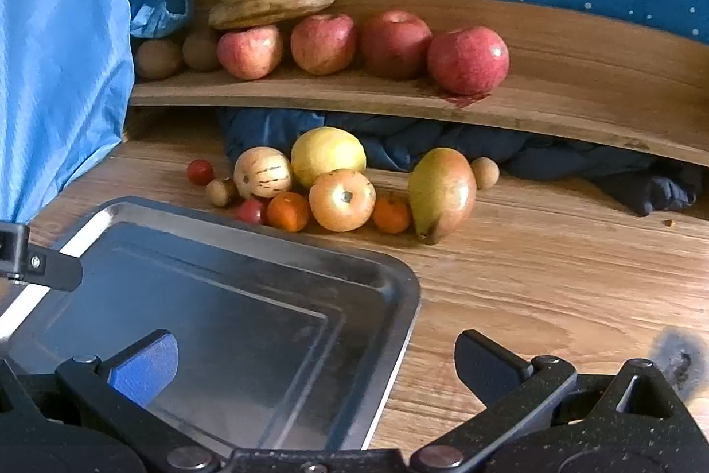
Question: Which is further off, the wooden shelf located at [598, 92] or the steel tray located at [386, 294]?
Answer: wooden shelf

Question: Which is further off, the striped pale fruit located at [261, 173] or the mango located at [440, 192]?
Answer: striped pale fruit

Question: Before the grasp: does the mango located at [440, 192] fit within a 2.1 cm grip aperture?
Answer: No

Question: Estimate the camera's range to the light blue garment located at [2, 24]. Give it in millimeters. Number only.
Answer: 296

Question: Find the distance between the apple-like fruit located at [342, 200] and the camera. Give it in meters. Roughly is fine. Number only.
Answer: 0.31

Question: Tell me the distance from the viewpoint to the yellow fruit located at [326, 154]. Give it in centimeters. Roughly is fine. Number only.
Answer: 34

